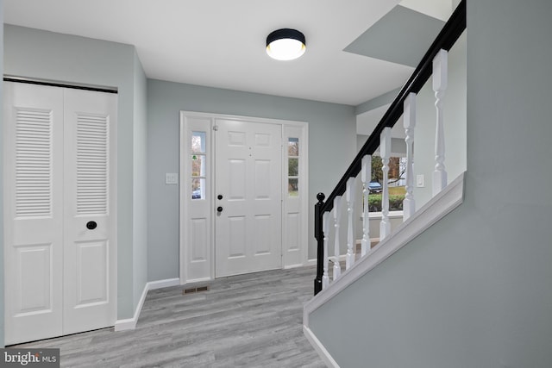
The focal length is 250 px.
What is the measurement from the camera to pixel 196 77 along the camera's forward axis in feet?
9.58

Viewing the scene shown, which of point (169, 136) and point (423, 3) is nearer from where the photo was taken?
point (423, 3)

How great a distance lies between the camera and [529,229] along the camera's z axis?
2.26ft

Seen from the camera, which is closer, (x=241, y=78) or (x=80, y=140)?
(x=80, y=140)

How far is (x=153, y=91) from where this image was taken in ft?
9.75

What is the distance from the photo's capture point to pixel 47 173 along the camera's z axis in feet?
6.47

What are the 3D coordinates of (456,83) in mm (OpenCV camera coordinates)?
(1542, -861, 2137)

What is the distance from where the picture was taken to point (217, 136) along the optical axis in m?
3.24

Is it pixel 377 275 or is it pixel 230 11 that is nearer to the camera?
pixel 377 275

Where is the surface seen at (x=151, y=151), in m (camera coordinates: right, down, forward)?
(-1.47, -0.39, 2.96)

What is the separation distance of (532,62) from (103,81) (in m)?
2.58

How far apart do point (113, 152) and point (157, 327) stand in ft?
5.13

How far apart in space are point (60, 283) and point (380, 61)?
351cm

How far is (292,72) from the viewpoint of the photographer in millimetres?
2781

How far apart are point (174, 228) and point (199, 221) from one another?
11.9 inches

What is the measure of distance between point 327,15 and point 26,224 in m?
2.76

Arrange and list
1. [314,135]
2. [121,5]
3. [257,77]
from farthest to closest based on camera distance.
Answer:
[314,135]
[257,77]
[121,5]

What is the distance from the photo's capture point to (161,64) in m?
2.57

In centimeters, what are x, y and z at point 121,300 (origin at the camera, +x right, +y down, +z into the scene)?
(-133, 100, 215)

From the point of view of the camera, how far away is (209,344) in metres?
1.96

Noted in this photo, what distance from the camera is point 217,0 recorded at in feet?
5.46

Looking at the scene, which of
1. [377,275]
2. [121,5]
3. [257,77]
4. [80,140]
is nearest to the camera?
[377,275]

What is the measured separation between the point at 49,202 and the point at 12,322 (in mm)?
937
